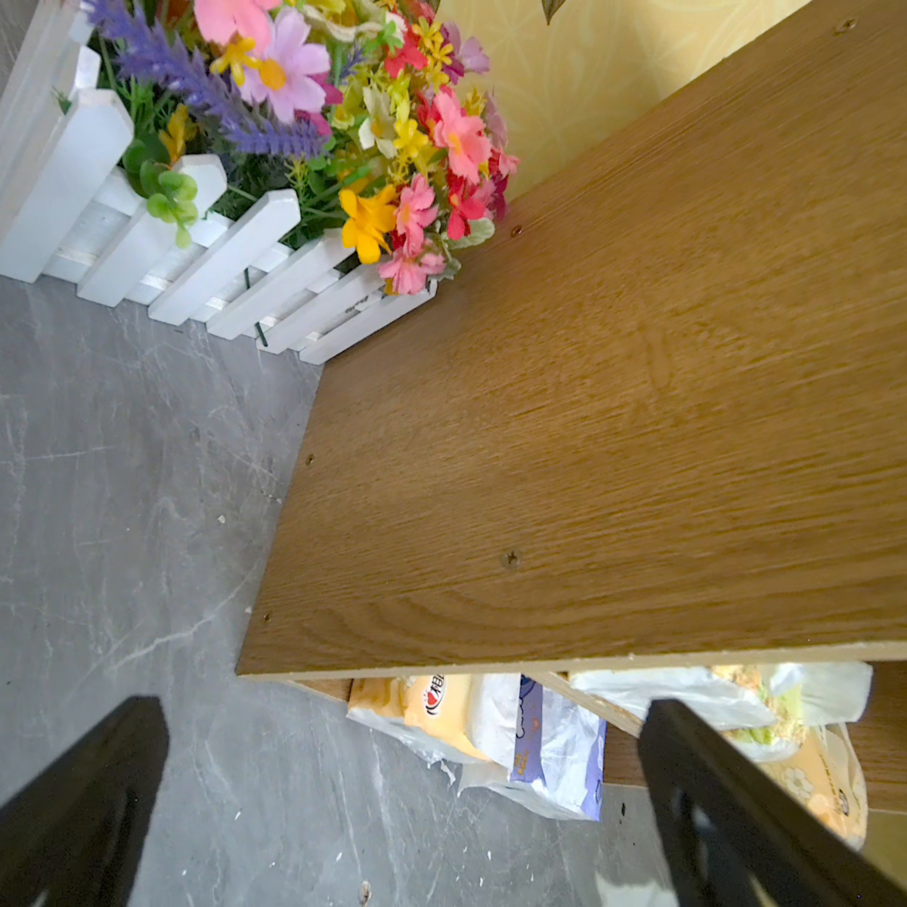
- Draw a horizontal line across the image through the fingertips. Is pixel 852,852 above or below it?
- below
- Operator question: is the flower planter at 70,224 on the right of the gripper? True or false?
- false
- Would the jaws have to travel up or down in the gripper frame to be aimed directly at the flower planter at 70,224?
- up
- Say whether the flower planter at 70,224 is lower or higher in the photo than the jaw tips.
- higher
